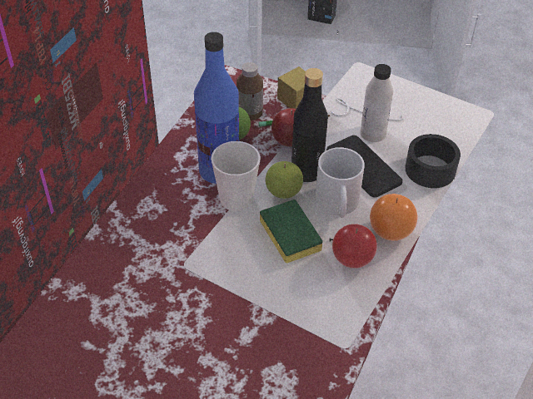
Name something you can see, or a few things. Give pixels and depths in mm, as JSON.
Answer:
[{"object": "block", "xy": [291, 87], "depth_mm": 1596}]

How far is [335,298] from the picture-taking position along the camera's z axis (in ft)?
4.35

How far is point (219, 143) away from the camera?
1420mm

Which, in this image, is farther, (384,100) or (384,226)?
(384,100)

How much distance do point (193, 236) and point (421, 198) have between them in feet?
1.38

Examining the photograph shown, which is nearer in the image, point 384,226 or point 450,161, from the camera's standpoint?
point 384,226

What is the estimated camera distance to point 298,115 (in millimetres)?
1401

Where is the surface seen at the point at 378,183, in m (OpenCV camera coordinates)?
(0.205, -0.030, 1.489)

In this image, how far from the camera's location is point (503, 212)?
259.4cm

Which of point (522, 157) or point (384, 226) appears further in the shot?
point (522, 157)

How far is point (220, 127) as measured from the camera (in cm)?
139.2

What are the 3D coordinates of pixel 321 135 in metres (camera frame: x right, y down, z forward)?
(0.095, -0.113, 1.420)

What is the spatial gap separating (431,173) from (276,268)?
34.0 centimetres

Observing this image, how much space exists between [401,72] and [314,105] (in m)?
1.77

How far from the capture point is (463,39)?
2.70 m

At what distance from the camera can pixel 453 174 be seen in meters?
1.49

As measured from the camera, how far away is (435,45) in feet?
10.13

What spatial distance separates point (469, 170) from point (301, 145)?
1.42 meters
